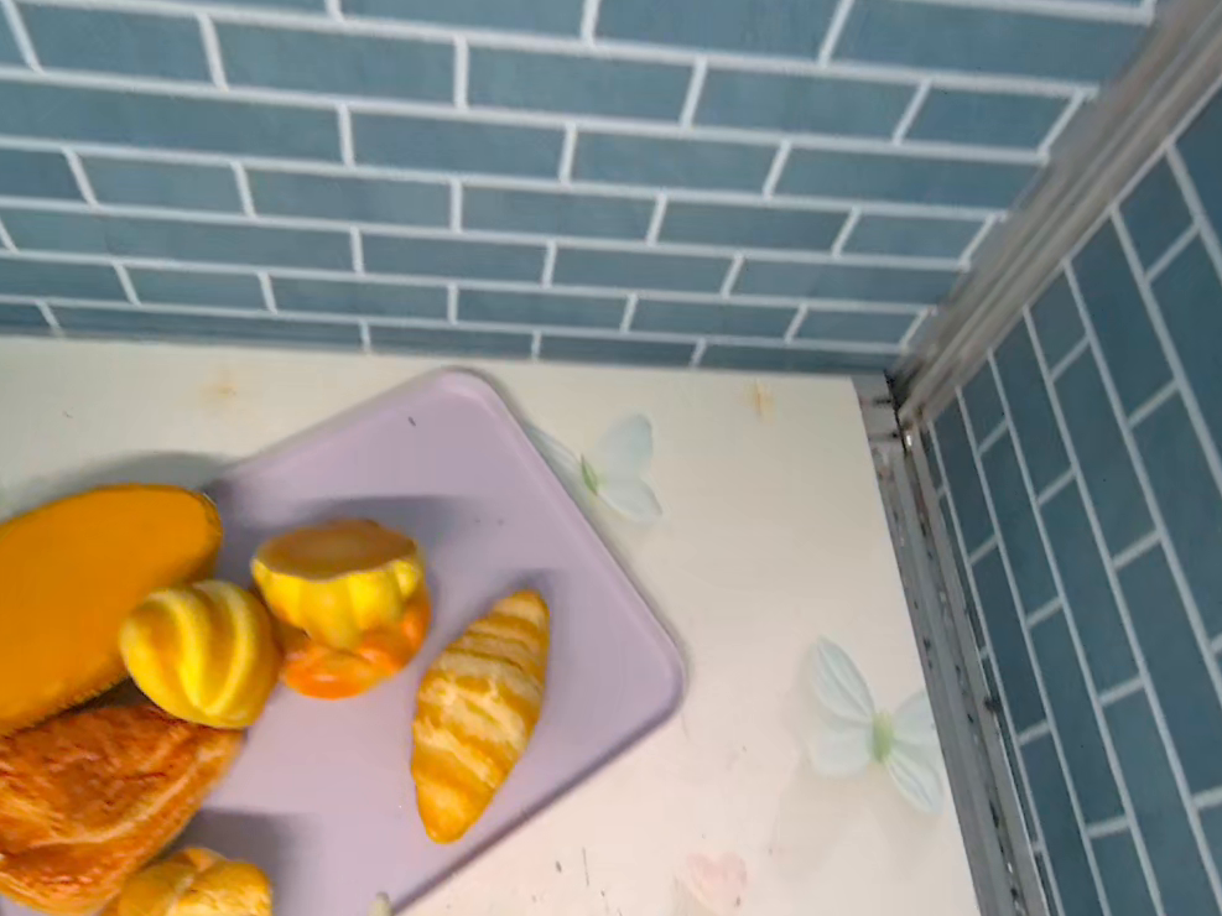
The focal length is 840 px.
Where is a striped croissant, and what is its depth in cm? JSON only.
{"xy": [479, 713], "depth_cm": 44.7}
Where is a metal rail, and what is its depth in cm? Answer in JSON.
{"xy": [987, 754], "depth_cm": 55.0}
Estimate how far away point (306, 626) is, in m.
0.45
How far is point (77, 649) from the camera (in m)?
0.43
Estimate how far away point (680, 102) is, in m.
0.45
